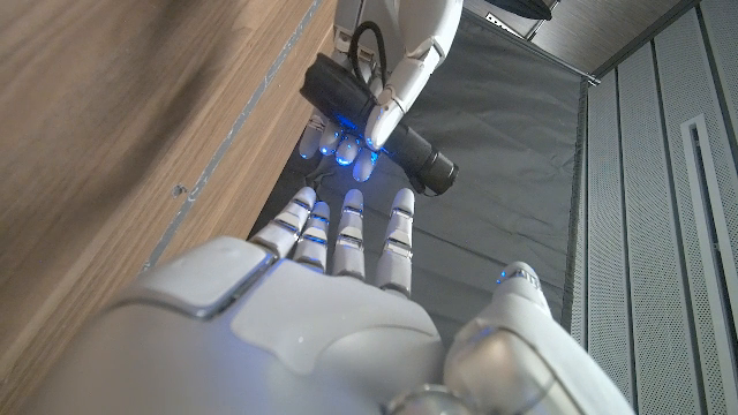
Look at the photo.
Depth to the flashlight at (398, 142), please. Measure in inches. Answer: 8.1 inches
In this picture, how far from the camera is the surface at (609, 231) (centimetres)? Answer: 142.2 centimetres
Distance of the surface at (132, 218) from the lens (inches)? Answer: 8.6 inches
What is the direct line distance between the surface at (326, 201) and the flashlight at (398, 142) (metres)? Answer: 0.425 metres
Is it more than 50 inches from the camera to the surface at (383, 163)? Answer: no
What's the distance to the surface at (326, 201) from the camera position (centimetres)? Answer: 60.9 centimetres
